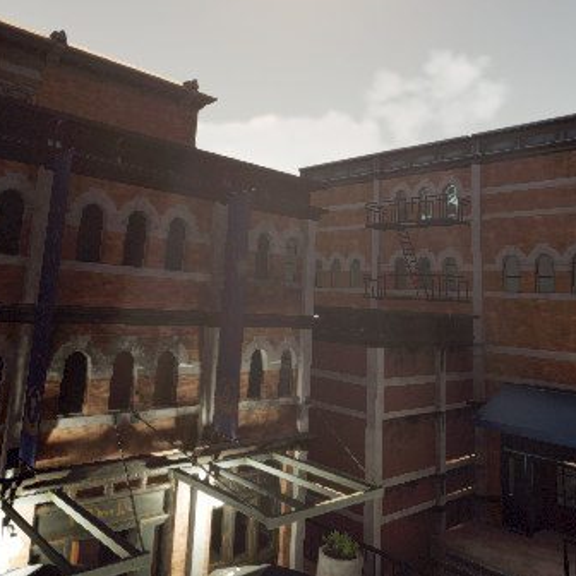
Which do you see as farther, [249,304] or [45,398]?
[249,304]

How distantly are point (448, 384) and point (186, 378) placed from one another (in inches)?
350

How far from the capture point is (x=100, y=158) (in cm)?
1030

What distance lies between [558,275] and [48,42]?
656 inches

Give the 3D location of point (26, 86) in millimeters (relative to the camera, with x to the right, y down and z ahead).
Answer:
(-8086, -6228, 15695)

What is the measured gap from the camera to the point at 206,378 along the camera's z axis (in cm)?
1218

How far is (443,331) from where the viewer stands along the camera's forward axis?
17003mm

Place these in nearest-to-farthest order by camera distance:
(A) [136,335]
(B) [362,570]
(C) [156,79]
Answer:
(A) [136,335], (B) [362,570], (C) [156,79]

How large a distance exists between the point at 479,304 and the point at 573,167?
4.98 metres

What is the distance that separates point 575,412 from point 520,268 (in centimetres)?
423

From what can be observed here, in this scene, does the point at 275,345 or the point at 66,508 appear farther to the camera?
the point at 275,345

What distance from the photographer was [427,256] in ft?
64.3

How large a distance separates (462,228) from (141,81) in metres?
12.0

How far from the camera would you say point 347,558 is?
46.5ft

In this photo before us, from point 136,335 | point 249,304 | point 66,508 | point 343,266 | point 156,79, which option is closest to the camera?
point 66,508

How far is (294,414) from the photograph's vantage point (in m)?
14.3

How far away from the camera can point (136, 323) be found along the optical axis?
437 inches

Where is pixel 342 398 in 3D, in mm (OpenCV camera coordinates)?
(1409, 2862, 15701)

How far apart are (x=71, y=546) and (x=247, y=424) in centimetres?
432

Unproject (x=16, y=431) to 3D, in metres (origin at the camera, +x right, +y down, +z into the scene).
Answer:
(-4.60, 2.34, 9.44)

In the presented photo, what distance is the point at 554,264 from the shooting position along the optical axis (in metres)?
16.6

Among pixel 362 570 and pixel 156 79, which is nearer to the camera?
pixel 362 570

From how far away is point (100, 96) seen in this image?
56.6 feet
